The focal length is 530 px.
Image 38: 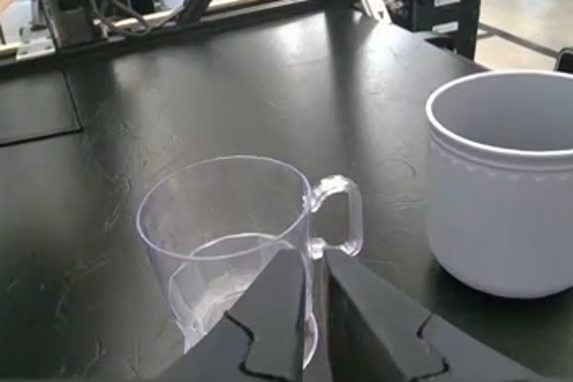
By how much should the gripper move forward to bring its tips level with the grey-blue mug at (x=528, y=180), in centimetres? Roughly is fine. About 10 cm, forward only.
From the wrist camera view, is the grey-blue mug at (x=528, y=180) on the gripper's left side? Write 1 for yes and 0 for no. 0
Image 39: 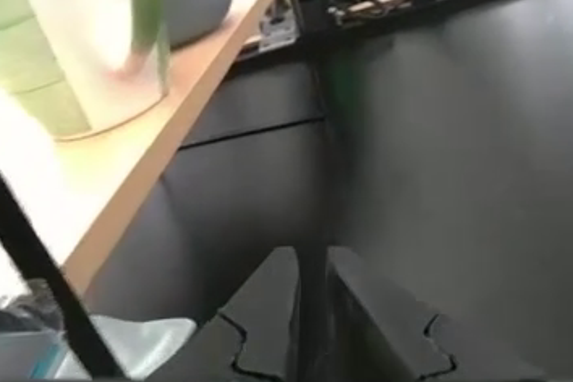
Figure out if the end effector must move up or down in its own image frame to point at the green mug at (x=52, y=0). Should be up.
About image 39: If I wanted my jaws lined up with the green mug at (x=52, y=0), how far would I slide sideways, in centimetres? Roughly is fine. For the green mug at (x=52, y=0): 8 cm left.
